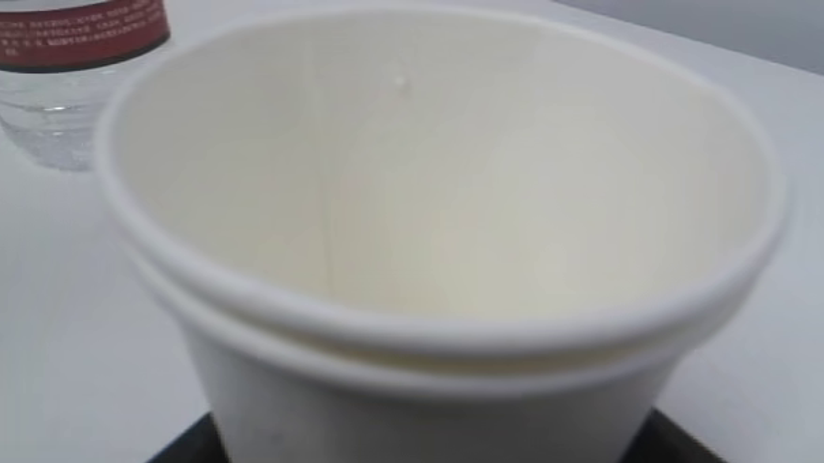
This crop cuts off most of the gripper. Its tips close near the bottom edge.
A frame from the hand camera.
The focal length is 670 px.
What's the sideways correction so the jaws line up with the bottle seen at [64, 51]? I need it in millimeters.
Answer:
left: 110 mm
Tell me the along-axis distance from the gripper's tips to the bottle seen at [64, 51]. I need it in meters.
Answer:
0.125 m
